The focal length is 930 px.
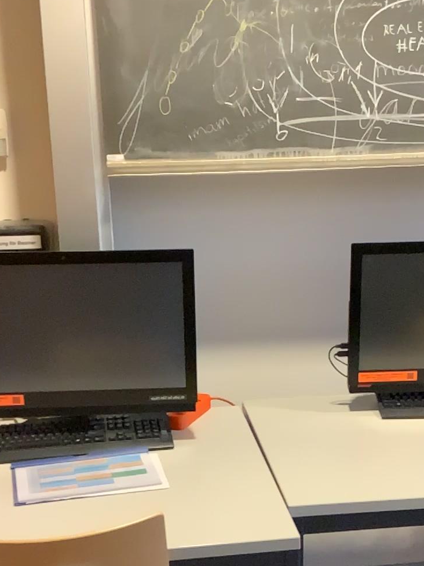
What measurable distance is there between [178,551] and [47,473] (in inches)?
17.6

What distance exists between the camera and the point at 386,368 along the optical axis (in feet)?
7.72

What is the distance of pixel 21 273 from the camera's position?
2.11m

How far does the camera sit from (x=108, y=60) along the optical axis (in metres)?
2.28

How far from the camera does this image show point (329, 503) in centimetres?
185

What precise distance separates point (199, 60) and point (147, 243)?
55cm

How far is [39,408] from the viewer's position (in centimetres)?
219

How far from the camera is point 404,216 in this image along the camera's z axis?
2652 mm

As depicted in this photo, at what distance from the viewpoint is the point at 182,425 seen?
2.24 metres

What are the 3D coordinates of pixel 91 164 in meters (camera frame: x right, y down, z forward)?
(-0.29, -0.28, 2.29)

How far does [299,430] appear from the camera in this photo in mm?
2218

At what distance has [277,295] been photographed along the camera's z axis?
8.76 ft

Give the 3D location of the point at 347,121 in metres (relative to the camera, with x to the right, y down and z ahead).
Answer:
(0.34, -0.40, 2.35)

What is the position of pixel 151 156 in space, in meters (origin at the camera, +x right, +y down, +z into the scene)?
(-0.15, -0.31, 2.34)
